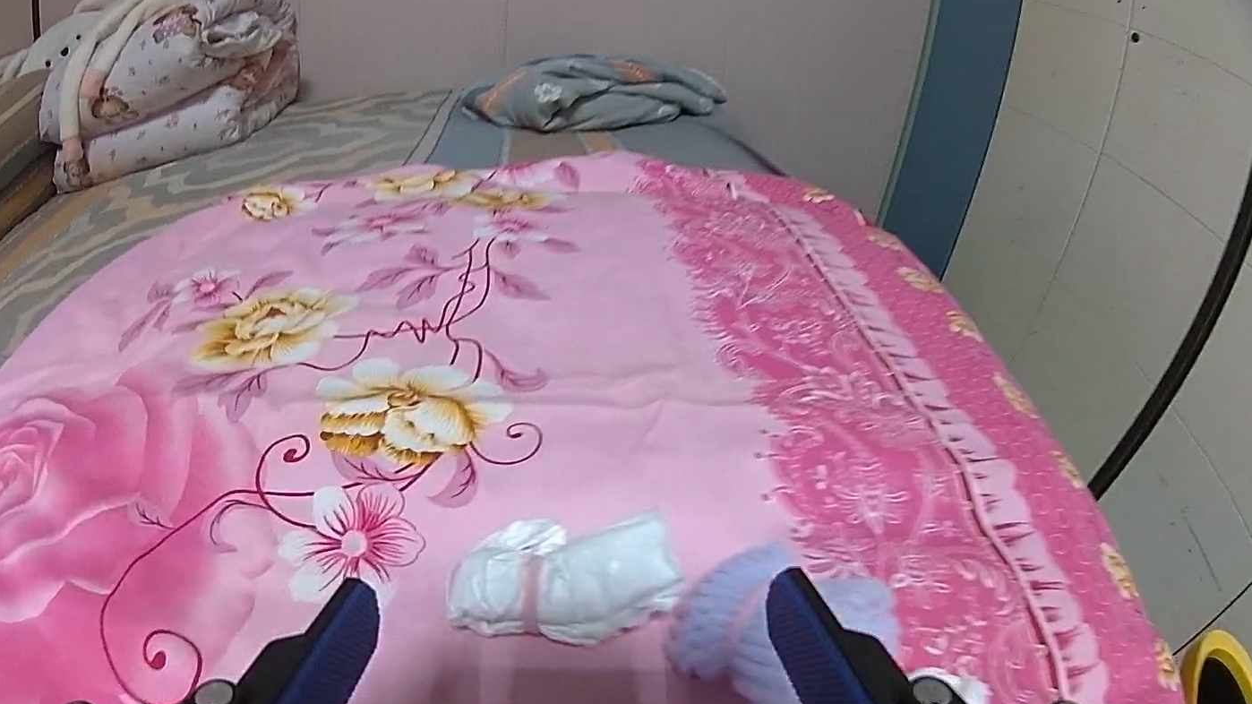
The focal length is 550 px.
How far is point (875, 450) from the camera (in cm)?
27.0
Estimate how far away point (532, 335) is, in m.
0.33
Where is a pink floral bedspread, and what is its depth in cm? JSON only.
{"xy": [310, 388], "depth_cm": 27.8}
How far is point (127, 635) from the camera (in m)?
0.16
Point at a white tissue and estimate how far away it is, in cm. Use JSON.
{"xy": [528, 578], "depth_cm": 18.6}
